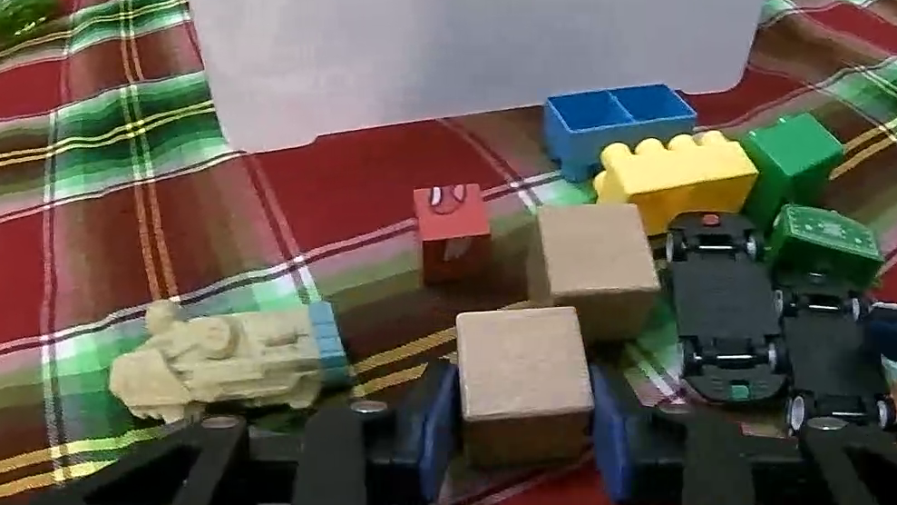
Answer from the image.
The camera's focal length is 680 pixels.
Would taping a card over the right half of the image leave the beige toy vehicle mostly uncovered? yes
If you flipped this picture across its horizontal axis, on which side of the beige toy vehicle would the tan wooden cube near (523,384) be: left or right? right
